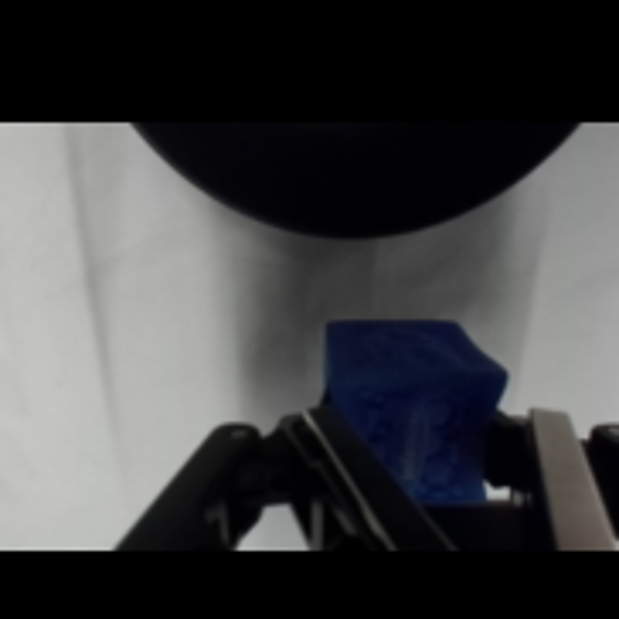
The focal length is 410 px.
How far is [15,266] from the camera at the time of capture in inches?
7.95

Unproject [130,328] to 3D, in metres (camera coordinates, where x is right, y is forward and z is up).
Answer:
(-0.090, 0.209, -0.010)

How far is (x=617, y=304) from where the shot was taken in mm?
208

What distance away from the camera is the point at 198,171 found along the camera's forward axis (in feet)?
0.449

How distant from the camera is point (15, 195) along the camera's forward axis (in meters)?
0.194

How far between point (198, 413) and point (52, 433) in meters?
0.082

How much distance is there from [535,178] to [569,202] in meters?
0.021

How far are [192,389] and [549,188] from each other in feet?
0.660

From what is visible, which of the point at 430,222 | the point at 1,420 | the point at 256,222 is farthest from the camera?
the point at 1,420

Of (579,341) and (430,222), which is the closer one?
(430,222)

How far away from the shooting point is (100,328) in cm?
20.9

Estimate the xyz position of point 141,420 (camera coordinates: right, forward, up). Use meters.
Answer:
(-0.092, 0.222, -0.061)

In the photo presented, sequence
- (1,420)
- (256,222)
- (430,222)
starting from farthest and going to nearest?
(1,420) > (256,222) > (430,222)

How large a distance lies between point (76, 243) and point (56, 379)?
0.074 meters

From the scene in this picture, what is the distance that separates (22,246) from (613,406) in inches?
12.45

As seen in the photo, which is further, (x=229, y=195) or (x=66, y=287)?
(x=66, y=287)

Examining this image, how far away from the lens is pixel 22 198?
0.195 m

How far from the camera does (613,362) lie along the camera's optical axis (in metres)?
0.215

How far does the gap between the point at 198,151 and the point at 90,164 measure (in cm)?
7.8

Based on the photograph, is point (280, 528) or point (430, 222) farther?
point (280, 528)

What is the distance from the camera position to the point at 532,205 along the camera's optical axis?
0.643 ft

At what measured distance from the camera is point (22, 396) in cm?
21.8

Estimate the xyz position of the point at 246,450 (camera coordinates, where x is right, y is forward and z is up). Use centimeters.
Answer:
(-1.6, 10.3, -3.6)
